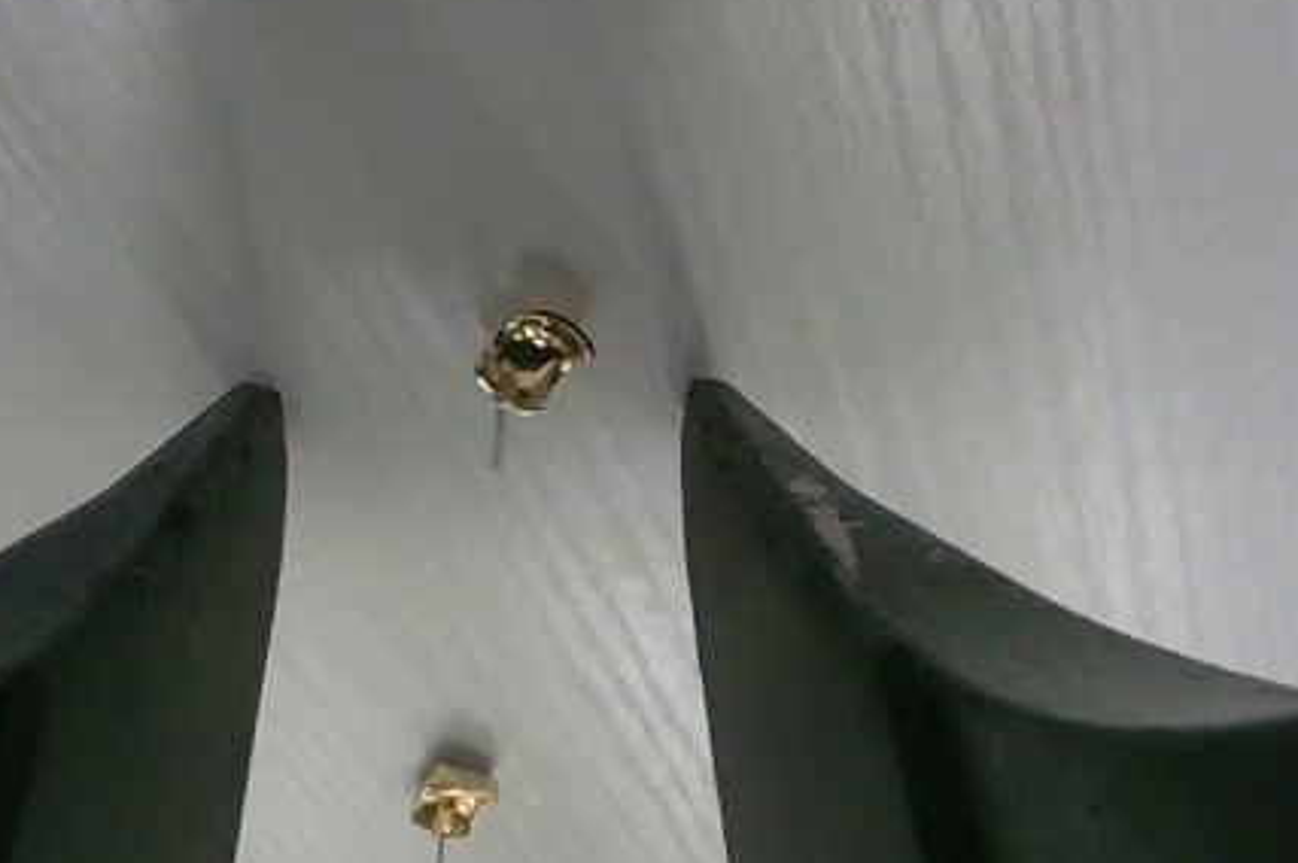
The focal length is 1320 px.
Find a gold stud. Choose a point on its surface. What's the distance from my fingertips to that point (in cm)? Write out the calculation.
Where the fingertips would meet: at (478, 414), depth ≈ 14.9 cm
Gold stud: at (542, 344), depth ≈ 14.4 cm
Forward = object depth − fingertip depth = 14.4 − 14.9 = -0.5 cm
Right of the fingertips ≈ 0.7 cm
Down from the fingertips ≈ -0.8 cm
Straight-line distance = √(forward² + right² + down²) = √((-0.5)² + 0.7² + (-0.8)²) = 1.2 cm
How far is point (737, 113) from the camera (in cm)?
13.1
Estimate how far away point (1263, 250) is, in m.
0.139
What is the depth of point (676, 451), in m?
0.154
